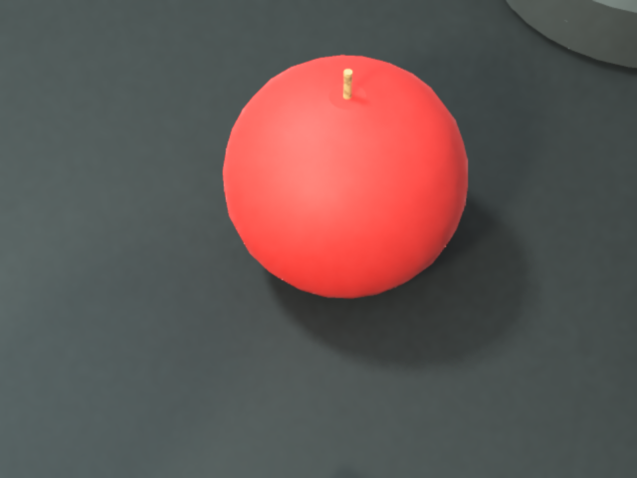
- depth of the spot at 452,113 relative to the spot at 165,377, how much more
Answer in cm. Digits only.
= 7.5
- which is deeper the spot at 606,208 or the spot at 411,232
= spot at 606,208
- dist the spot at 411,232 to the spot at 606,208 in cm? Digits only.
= 10.2
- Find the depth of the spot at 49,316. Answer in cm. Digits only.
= 42.2
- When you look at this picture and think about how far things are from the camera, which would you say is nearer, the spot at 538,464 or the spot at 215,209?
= spot at 538,464
